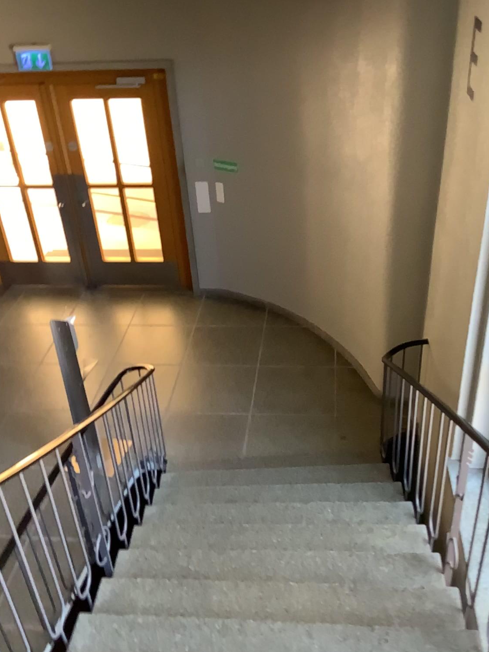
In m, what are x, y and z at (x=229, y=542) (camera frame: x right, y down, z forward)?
(-0.08, 1.13, 3.61)

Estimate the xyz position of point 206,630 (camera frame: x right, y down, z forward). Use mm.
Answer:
(-149, 1202, 2733)

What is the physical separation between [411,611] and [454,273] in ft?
6.05

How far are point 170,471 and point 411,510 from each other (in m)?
1.68

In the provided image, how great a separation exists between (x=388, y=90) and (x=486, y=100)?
1.44 metres

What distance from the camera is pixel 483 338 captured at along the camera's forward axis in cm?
371

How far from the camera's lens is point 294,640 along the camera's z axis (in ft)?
8.66

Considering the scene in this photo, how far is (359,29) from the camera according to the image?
15.7 feet

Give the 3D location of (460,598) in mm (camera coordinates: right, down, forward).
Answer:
(932, 1177, 2957)

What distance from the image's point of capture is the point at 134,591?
3123 millimetres

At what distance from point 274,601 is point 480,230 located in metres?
2.03

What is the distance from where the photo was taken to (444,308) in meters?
4.02

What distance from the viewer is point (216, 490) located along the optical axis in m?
4.40

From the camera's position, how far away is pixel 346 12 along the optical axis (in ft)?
15.9

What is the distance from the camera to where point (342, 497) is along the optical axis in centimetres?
424

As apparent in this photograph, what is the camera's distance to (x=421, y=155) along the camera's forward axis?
15.2ft
